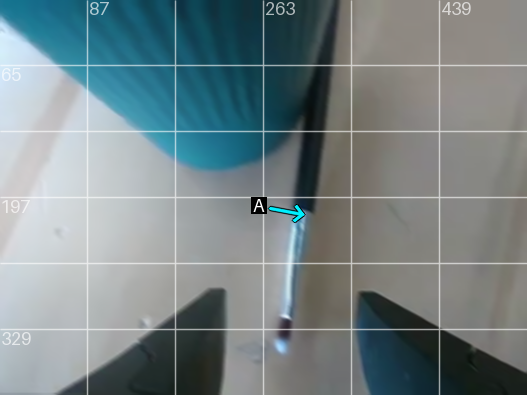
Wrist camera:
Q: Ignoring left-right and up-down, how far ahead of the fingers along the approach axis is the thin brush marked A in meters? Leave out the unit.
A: 0.025
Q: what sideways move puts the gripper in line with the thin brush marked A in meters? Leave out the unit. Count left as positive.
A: -0.004
